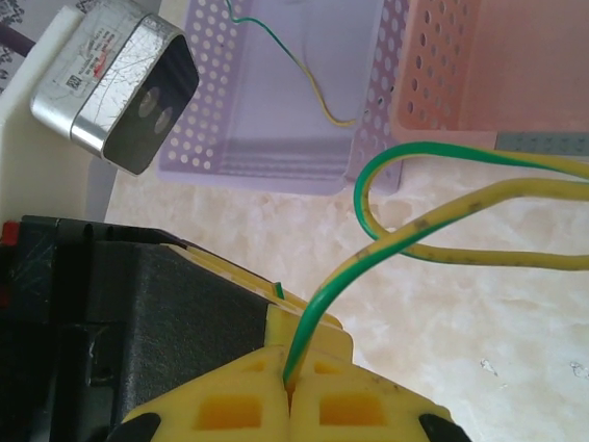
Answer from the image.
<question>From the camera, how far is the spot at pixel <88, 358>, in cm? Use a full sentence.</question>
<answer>In this image, the depth of the spot at pixel <88, 358> is roughly 10.1 cm.</answer>
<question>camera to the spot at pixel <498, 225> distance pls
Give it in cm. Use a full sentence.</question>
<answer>From the viewpoint of this photo, the spot at pixel <498, 225> is 27.9 cm away.</answer>
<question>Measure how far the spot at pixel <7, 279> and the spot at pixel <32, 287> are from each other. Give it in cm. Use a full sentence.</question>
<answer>The straight-line distance between the spot at pixel <7, 279> and the spot at pixel <32, 287> is 0.9 cm.</answer>
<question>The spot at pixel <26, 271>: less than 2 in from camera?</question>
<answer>no</answer>
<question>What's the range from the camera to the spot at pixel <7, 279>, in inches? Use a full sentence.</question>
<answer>Seen from the camera, the spot at pixel <7, 279> lies at a depth of 3.8 in.</answer>
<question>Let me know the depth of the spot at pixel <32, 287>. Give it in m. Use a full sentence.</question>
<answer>From the viewpoint of this photo, the spot at pixel <32, 287> is 0.092 m away.</answer>
